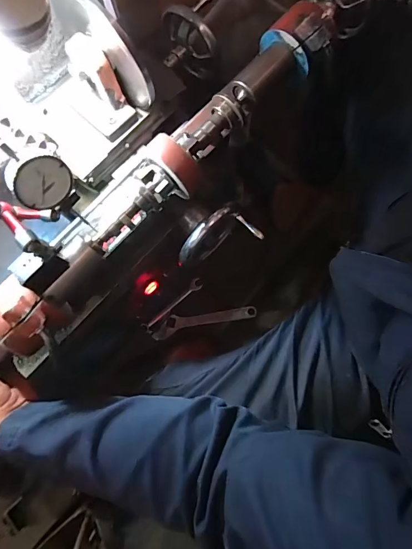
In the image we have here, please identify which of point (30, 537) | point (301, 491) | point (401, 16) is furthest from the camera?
point (30, 537)

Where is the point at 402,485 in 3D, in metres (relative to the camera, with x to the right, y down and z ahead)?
(0.113, 0.119, 0.223)

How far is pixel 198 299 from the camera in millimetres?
1024

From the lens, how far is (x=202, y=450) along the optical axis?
370mm

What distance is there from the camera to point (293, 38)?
42.3cm

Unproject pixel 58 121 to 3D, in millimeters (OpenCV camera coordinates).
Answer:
(-256, -270, 602)

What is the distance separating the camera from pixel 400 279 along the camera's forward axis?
0.283m

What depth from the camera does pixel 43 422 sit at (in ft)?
1.275

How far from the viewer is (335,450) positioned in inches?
11.81

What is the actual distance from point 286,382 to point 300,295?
649 millimetres

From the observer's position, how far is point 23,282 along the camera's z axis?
37.3cm

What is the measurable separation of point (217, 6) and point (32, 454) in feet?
5.308

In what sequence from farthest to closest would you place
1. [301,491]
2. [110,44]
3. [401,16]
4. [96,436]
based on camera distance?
[401,16], [110,44], [96,436], [301,491]

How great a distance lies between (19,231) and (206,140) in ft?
0.805

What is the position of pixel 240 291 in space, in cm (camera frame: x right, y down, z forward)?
(9.9, 4.2, 105.7)

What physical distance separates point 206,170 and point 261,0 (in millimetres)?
1230

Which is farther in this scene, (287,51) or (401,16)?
(401,16)

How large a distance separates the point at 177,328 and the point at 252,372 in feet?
1.749

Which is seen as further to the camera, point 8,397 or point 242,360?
point 242,360

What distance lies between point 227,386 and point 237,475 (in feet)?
0.535

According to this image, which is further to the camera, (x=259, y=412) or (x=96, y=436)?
(x=259, y=412)

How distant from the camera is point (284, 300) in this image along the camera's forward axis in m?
1.093

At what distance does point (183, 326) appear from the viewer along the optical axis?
1009 mm
